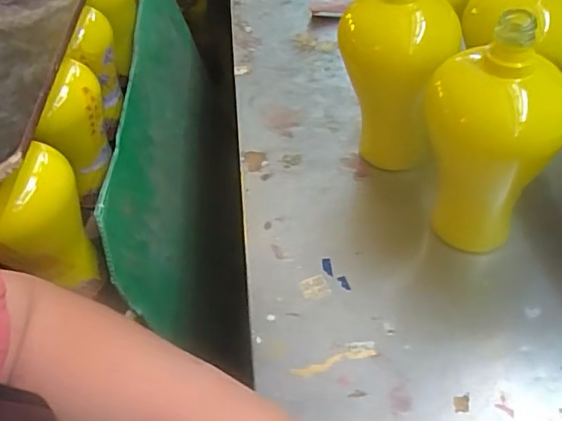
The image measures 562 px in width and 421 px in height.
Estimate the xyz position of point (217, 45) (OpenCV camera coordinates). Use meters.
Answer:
(-0.175, -0.462, 1.490)

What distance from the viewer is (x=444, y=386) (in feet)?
1.296

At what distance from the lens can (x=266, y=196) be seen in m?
0.539

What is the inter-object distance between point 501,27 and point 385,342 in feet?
0.813

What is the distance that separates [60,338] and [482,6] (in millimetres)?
426

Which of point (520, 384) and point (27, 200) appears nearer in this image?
point (520, 384)

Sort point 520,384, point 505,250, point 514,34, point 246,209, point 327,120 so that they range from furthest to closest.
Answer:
point 327,120 > point 246,209 > point 505,250 > point 520,384 > point 514,34

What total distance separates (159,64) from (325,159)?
31.9 centimetres

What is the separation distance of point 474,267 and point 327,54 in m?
0.357

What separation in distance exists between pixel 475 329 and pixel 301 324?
0.452 feet

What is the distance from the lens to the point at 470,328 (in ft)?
1.390

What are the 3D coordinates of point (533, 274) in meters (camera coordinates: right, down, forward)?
(0.216, 0.055, 0.448)

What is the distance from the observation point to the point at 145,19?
2.453 ft

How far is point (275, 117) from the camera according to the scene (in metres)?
0.613

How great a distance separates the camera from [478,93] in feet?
1.192

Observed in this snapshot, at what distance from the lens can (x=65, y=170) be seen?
49.3 cm

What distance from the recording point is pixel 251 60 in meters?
0.694

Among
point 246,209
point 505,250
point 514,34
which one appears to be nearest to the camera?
point 514,34

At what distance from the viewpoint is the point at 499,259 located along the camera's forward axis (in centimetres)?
46.4

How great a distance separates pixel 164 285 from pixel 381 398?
316mm

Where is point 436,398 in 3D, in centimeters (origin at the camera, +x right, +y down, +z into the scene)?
(11.3, 13.5, 39.1)

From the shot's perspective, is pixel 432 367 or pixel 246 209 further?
pixel 246 209
